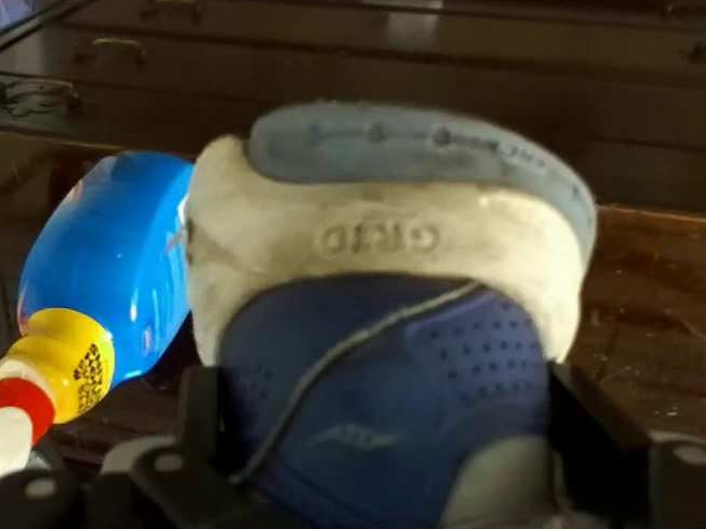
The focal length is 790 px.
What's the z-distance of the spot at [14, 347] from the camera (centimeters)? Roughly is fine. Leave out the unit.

37

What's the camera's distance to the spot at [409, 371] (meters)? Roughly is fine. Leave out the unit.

0.14

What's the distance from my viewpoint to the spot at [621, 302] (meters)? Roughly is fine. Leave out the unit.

0.52

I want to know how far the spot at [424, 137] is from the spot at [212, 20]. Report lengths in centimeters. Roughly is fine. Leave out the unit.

73

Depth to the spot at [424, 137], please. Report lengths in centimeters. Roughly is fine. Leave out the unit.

16

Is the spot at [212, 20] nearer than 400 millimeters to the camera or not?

no

